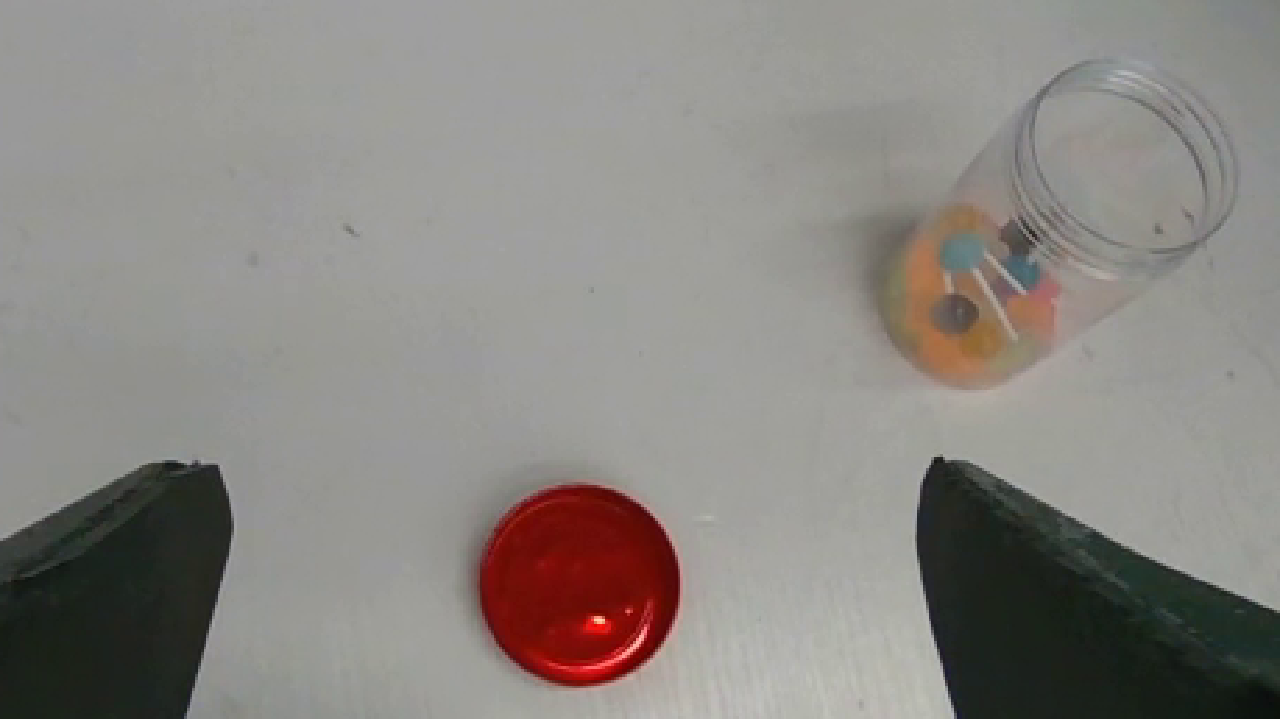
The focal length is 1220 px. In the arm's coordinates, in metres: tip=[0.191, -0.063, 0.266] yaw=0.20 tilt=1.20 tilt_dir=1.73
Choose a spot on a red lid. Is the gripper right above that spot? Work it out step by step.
Red lid: at (581, 581)
Spot straight below the gripper: (492, 650)
Offset right in the image ≈ 0.028 m
Offset up in the image ≈ 0.022 m
Image right, in the arm's axes = (cos(yaw), sin(yaw)) = (cos(0.20), sin(0.20)) = (0.980, 0.199)
Image up, in the arm's axes = (-sin(yaw), cos(yaw)) = (-0.199, 0.980)
Move = offset right × image right + offset up × image up = 0.028 × (0.980, 0.199) + 0.022 × (-0.199, 0.980) = (0.023, 0.027) m
New position = tip + move = (0.191, -0.063) + (0.023, 0.027) = (0.214, -0.036) m
Distance to move = √(0.023² + 0.027²) = 0.035 m
Lined up (within 0.02 m)? 0.035 ≥ 0.02, so no
